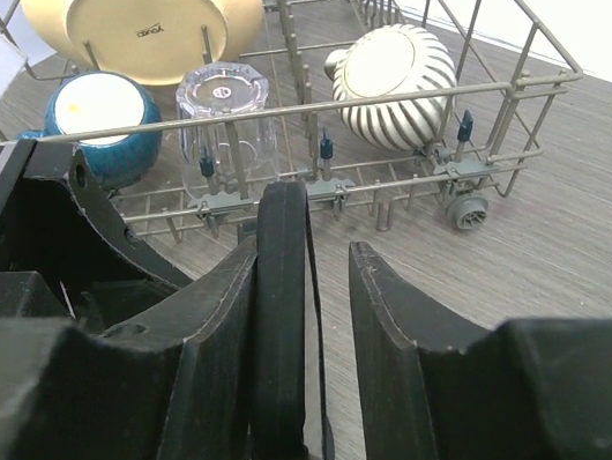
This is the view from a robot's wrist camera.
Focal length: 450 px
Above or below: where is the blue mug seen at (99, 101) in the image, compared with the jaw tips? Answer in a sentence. The blue mug seen at (99, 101) appears above the jaw tips in the image.
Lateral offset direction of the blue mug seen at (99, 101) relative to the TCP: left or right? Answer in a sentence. With the gripper as reference, the blue mug seen at (99, 101) sits to the left.
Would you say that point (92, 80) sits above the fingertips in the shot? Yes.
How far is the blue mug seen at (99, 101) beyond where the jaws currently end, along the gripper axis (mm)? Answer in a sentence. For the fingertips to be even with the blue mug seen at (99, 101), the arm must advance 184 millimetres.
